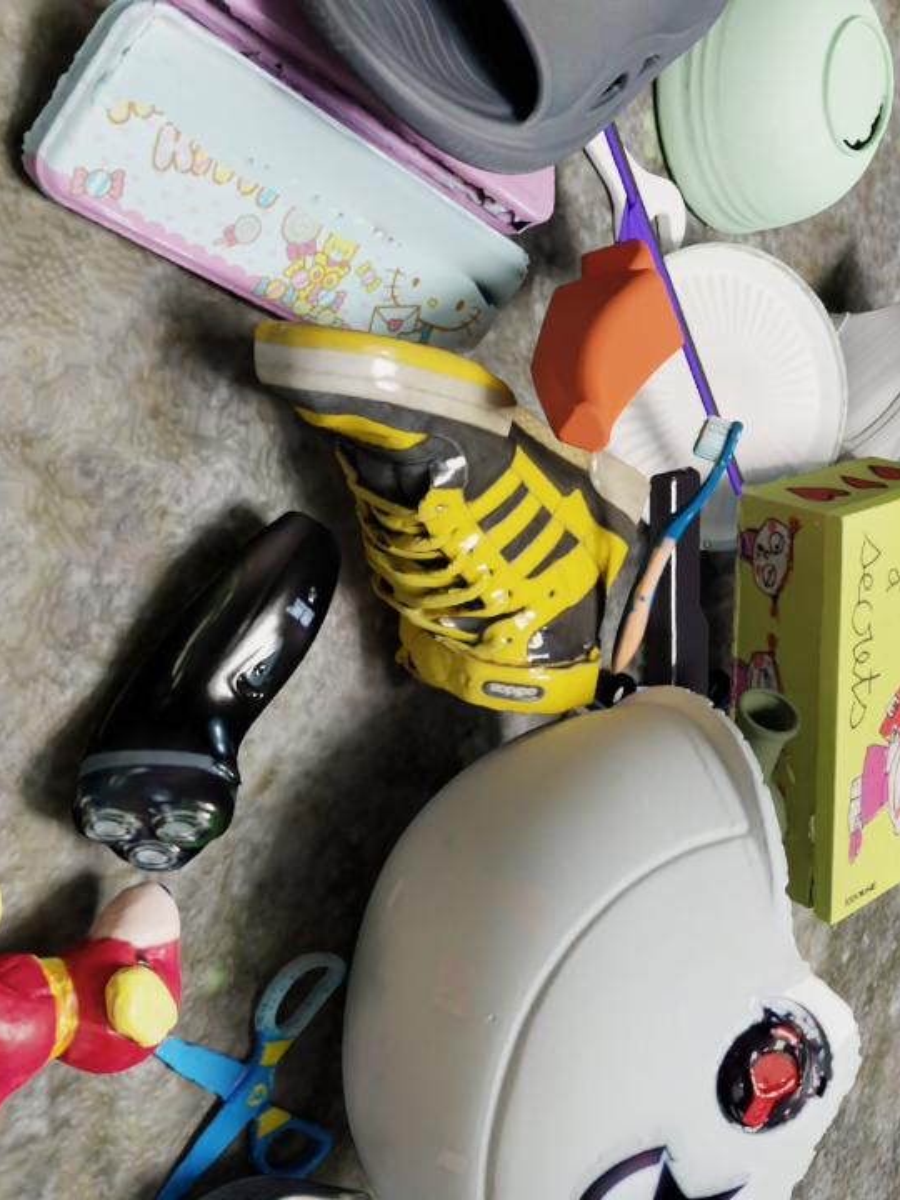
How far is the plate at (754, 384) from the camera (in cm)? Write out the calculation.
Edge pixels: (793, 270), (704, 545)
Real size across the view ≈ 14.9 cm
Size in pixels = sqrt((793 - 704)^2 + (545 - 270)^2) = 289 px
Focal length ≈ 1530 px
Depth = focal length * real size / size in pixels = 1530 * 14.9 / 289 = 78.9 cm
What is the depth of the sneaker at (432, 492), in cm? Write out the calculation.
Edge pixels: (261, 324), (588, 703)
Real size across the view ≈ 20.2 cm
Size in pixels = sqrt((588 - 261)^2 + (703 - 324)^2) = 501 px
Depth = focal length * real size / size in pixels = 1530 * 20.2 / 501 = 61.7 cm
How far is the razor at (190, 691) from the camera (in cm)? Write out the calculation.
Edge pixels: (294, 511), (131, 866)
Real size across the view ≈ 14.2 cm
Size in pixels = sqrt((294 - 131)^2 + (866 - 511)^2) = 391 px
Depth = focal length * real size / size in pixels = 1530 * 14.2 / 391 = 55.6 cm
